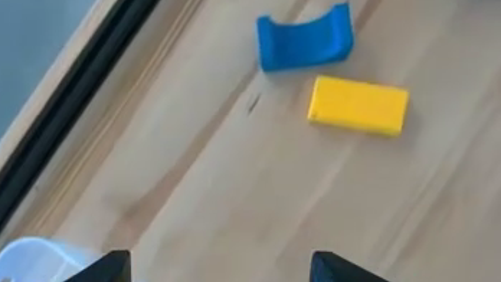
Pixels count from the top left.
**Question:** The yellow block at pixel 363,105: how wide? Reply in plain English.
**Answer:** My estimate is 3.1 centimeters.

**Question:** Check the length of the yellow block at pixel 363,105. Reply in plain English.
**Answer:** It's 6.0 centimeters long.

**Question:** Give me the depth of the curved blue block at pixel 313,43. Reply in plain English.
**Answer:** About 32.8 centimeters from the camera.

